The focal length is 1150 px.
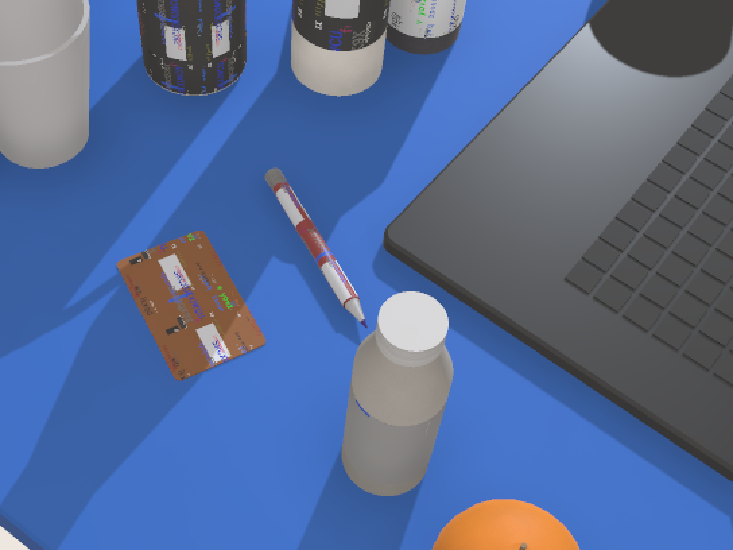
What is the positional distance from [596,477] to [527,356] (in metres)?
0.077

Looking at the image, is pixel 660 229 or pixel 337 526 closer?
pixel 337 526

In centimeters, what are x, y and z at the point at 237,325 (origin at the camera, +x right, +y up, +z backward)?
(-7.1, -2.8, -63.2)

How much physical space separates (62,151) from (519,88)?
0.293 m

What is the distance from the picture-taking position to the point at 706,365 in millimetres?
626

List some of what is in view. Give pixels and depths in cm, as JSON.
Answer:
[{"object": "card", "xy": [190, 305], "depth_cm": 63.7}, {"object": "pen", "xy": [315, 244], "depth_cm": 65.5}, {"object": "bottle", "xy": [398, 395], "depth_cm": 50.2}, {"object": "cup", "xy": [22, 27], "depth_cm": 66.7}]

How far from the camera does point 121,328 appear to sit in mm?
626

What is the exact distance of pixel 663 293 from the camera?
65.1cm

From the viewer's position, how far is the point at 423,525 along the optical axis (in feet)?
1.891

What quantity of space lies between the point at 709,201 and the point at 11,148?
41.5cm

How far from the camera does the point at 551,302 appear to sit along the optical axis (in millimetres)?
643

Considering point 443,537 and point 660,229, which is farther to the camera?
point 660,229

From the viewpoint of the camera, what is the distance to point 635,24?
2.539 feet

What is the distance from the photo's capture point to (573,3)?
799 millimetres

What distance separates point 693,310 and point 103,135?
364 millimetres

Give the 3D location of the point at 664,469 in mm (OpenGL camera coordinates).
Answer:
(155, -101, -604)

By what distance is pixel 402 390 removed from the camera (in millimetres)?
500
